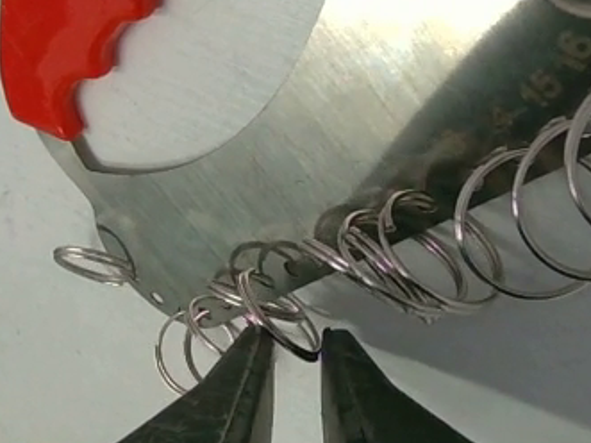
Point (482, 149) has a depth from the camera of 10.6 cm.
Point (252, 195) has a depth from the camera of 14.5 cm.
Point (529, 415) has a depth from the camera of 13.5 cm.
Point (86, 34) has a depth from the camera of 13.8 cm.
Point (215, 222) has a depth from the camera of 15.7 cm.
